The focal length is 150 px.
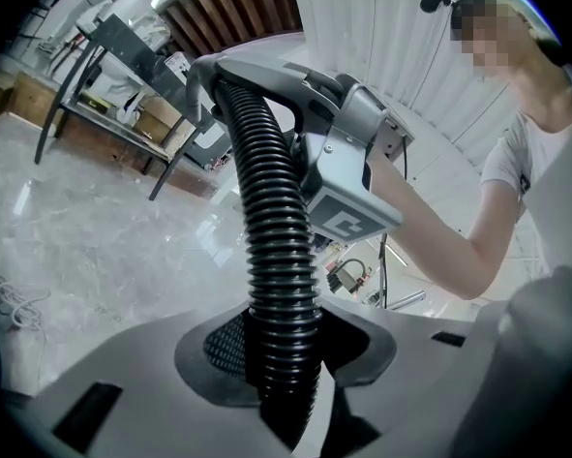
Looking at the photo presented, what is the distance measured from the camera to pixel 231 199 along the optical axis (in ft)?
9.33

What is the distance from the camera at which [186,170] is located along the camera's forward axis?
1.49 metres

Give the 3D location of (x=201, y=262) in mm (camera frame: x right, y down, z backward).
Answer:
(-636, 260, -1005)

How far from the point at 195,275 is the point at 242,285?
449 mm

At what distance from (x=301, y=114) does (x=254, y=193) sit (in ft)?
0.30

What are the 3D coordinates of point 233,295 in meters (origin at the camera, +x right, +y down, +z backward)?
(-0.389, 0.504, -1.011)

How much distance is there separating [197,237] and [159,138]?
1.09 meters

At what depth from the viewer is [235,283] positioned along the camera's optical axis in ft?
3.80

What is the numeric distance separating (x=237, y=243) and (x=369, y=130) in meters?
1.88

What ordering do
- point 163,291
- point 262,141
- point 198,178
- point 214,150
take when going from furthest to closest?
point 214,150, point 198,178, point 163,291, point 262,141

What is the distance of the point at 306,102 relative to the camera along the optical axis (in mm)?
107

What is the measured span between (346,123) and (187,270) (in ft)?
3.49

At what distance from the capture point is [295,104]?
0.11m

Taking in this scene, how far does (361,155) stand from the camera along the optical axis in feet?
0.34

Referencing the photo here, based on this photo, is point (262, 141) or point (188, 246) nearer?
point (262, 141)

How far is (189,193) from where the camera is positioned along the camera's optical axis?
1.71 m

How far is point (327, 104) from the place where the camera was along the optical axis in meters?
0.10

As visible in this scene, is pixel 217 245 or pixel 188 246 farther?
pixel 217 245

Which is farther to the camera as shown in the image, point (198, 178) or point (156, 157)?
point (198, 178)

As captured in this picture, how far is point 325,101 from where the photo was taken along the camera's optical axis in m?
0.10

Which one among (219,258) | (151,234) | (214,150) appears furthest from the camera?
(214,150)

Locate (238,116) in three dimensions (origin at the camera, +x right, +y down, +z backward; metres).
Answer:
(-0.038, -0.091, -0.097)

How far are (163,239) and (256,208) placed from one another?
1.11 metres
